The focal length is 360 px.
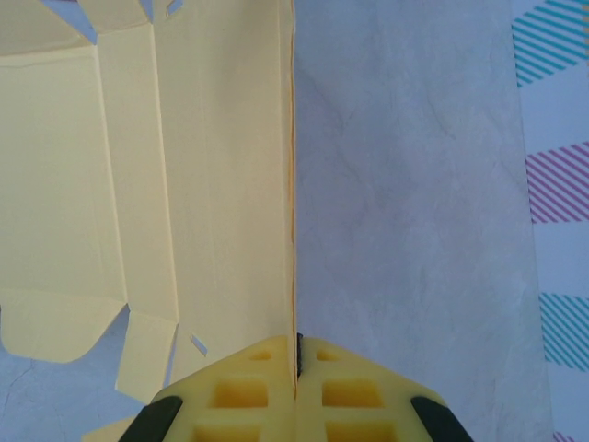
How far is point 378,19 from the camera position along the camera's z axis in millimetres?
385

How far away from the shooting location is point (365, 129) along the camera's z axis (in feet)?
1.22

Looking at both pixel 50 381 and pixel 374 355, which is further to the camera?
pixel 374 355

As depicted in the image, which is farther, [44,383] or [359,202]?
[359,202]

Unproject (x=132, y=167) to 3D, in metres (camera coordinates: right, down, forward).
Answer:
(-0.082, -0.029, 0.188)

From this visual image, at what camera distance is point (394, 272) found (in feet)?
1.24

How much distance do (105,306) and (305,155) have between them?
0.708 ft

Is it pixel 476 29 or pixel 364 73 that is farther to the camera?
pixel 476 29

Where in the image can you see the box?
(203, 184)

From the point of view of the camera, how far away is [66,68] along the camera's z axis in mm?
190

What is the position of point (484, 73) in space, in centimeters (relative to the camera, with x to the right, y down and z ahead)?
(23.9, -18.3, 44.1)

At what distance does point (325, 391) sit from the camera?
0.227ft

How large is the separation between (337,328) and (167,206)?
0.23 metres

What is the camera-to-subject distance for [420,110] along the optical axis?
400 millimetres

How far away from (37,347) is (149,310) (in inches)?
2.81

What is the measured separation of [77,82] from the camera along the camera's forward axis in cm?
18.9

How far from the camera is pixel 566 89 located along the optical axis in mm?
411

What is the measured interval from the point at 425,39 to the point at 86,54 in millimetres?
363
